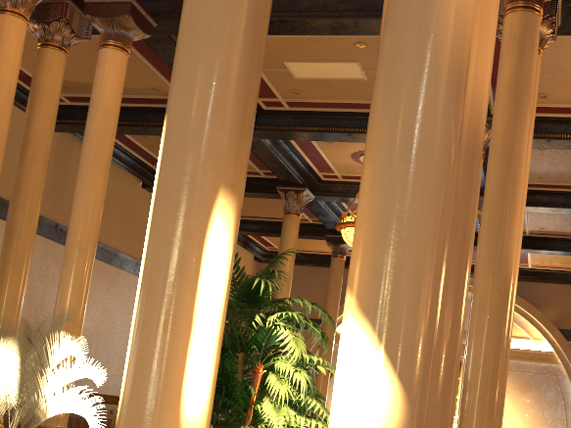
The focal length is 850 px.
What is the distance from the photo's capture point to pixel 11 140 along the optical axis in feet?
48.5

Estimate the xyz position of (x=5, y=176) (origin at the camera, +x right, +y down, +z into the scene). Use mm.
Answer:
(-4634, -581, 14648)

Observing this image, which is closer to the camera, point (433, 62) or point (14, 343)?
point (433, 62)

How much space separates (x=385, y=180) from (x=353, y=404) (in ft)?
2.60

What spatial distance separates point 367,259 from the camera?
2987 millimetres

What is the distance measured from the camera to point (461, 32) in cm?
317

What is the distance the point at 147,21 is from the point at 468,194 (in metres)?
7.61

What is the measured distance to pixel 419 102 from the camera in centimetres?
307

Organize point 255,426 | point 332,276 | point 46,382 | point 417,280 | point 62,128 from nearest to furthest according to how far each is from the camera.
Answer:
point 417,280 < point 255,426 < point 46,382 < point 62,128 < point 332,276

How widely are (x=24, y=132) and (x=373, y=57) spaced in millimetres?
4565

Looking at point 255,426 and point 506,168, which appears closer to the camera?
point 255,426

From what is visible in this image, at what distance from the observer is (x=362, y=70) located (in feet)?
39.8

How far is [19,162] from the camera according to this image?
1038cm

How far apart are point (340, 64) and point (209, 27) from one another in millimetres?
8833

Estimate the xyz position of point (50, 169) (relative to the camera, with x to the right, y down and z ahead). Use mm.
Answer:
(-4218, -756, 15853)

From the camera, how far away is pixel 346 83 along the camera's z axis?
12.7 metres

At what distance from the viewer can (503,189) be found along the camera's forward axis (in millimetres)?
7732

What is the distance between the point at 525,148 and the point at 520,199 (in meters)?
0.48

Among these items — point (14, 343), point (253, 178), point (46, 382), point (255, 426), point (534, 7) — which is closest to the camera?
point (255, 426)

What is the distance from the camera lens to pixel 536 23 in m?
8.13

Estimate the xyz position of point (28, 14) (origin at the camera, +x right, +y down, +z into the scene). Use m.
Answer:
(-2.88, -2.20, 10.07)

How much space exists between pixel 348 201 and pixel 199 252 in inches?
583
